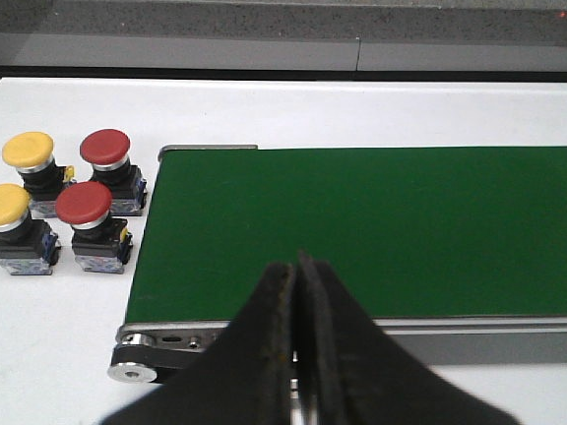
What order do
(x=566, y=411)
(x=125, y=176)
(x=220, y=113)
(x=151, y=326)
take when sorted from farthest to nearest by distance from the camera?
1. (x=220, y=113)
2. (x=125, y=176)
3. (x=566, y=411)
4. (x=151, y=326)

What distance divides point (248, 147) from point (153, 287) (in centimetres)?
14.0

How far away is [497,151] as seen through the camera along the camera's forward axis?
0.388 m

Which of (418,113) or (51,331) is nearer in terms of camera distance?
(51,331)

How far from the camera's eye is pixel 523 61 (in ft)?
1.780

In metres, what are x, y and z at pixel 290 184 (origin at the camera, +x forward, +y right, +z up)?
(0.366, 0.006, 0.021)

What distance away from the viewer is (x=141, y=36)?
1.711 ft

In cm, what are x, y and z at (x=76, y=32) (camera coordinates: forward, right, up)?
(51.9, -22.3, 19.4)

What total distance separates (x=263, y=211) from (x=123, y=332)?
0.121 m

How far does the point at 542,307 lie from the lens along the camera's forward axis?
29.9 cm

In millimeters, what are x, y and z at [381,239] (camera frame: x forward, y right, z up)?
(333, 67, -19)

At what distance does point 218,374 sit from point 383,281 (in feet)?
0.841

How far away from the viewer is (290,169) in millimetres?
376

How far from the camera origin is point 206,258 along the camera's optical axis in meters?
0.324

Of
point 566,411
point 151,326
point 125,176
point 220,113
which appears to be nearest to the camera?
point 151,326

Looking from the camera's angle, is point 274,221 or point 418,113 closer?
point 274,221

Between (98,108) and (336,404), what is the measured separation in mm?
526

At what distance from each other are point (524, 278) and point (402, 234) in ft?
0.264

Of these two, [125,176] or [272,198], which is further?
[125,176]

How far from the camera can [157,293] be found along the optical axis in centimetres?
30.7

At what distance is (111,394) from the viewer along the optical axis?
337mm

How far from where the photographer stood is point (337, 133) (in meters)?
0.502

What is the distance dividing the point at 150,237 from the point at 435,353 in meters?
0.209
